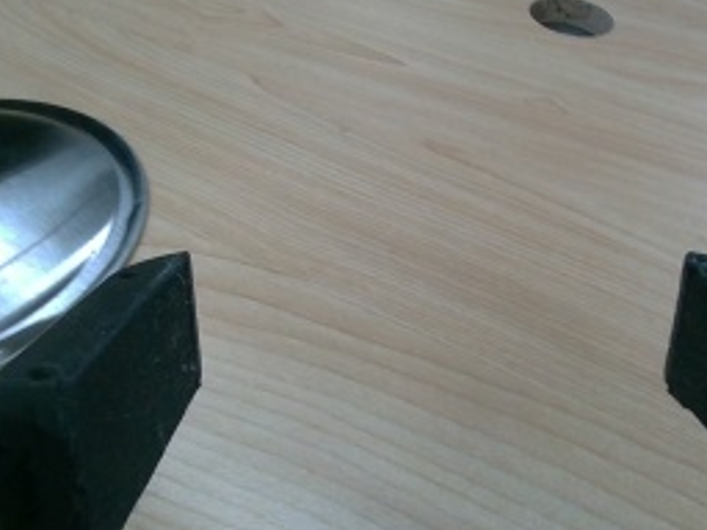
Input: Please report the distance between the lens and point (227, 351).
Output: 188 millimetres
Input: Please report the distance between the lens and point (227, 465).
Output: 166 millimetres
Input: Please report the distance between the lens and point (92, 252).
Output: 208 millimetres
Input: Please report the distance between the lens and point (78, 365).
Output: 68 millimetres
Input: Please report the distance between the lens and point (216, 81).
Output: 281 millimetres
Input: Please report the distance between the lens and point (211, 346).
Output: 189 millimetres
